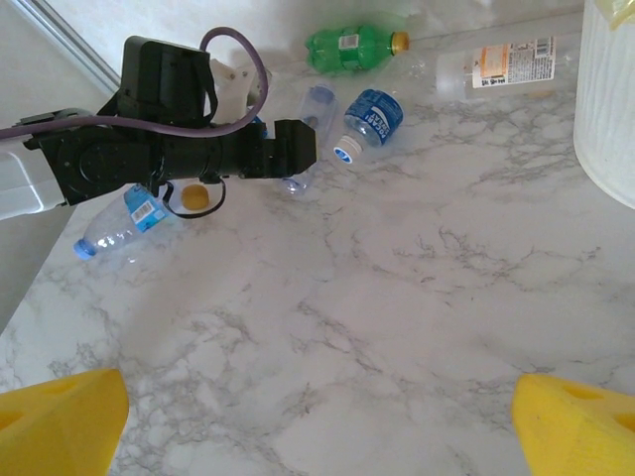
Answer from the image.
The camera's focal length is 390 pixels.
### how far away is the spot at pixel (287,123) from the orange-and-white label at (501,61)
A) 25.3 cm
B) 39.3 cm
C) 61.0 cm
A

### i need the depth for the orange-and-white label at (501,61)
A) 43.9 cm
B) 91.8 cm
A

### Which one is more distant from the lens: the spot at pixel (96,92) or the spot at pixel (260,291)?
A) the spot at pixel (96,92)
B) the spot at pixel (260,291)
A

### Please estimate how far the spot at pixel (189,140) lies from the spot at pixel (357,286).
A) 12.7 cm
B) 6.9 cm
C) 23.2 cm
D) 3.8 cm
C

### Is it more than 91 cm from the camera to the spot at pixel (357,286)?
A) Yes
B) No
B

### Tell me the distance from the viewpoint to the spot at pixel (215,367).
A) 46.0 cm
B) 11.6 cm
C) 23.1 cm
D) 5.8 cm
A

